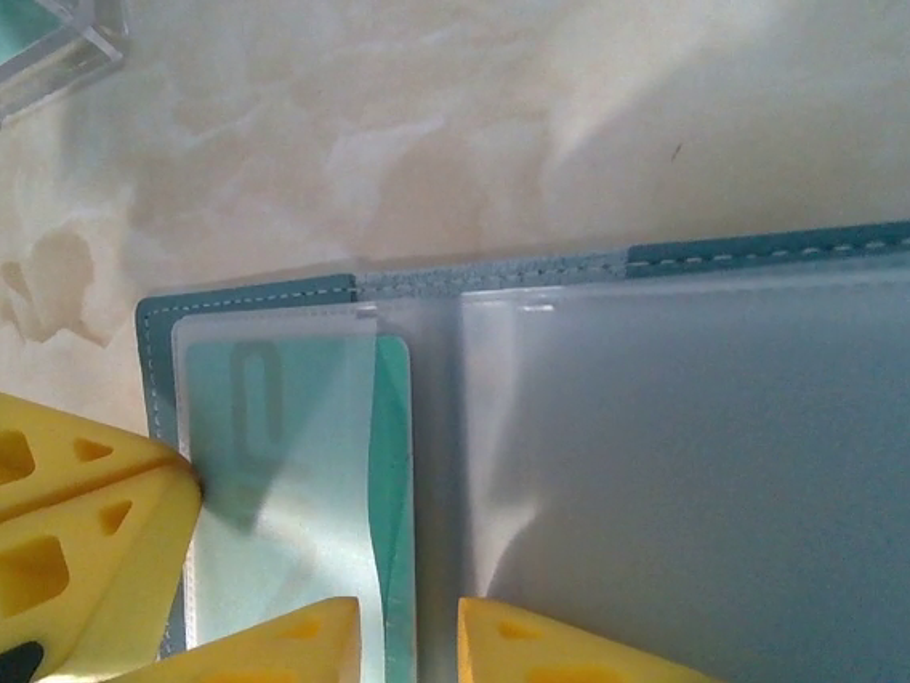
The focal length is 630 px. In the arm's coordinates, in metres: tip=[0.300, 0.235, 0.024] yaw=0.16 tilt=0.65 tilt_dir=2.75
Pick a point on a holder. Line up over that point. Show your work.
Holder: pixel (153, 343)
Spot straight below the gripper: (443, 604)
Gap right in the image ≈ -0.073 m
Gap up in the image ≈ 0.040 m
Image right, in the arm's axes = (cos(yaw), sin(yaw)) = (cos(0.16), sin(0.16)) = (0.987, 0.159)
Image up, in the arm's axes = (-sin(yaw), cos(yaw)) = (-0.159, 0.987)
Move = gap right × image right + gap up × image up = -0.073 × (0.987, 0.159) + 0.040 × (-0.159, 0.987) = (-0.078, 0.028) m
Target = tip + move = (0.300, 0.235) + (-0.078, 0.028) = (0.222, 0.263) m
Length of the move = √((-0.078)² + 0.028²) = 0.083 m
Lined up already (within 0.02 m)? 0.083 ≥ 0.02, so no
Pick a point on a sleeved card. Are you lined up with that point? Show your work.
Sleeved card: pixel (297, 451)
Spot straight below the gripper: (443, 604)
Gap right in the image ≈ -0.031 m
Gap up in the image ≈ 0.021 m
Image right, in the arm's axes = (cos(yaw), sin(yaw)) = (cos(0.16), sin(0.16)) = (0.987, 0.159)
Image up, in the arm's axes = (-sin(yaw), cos(yaw)) = (-0.159, 0.987)
Move = gap right × image right + gap up × image up = -0.031 × (0.987, 0.159) + 0.021 × (-0.159, 0.987) = (-0.034, 0.016) m
Target = tip + move = (0.300, 0.235) + (-0.034, 0.016) = (0.266, 0.251) m
Length of the move = √((-0.034)² + 0.016²) = 0.038 m
Lined up (within 0.02 m)? 0.038 ≥ 0.02, so no
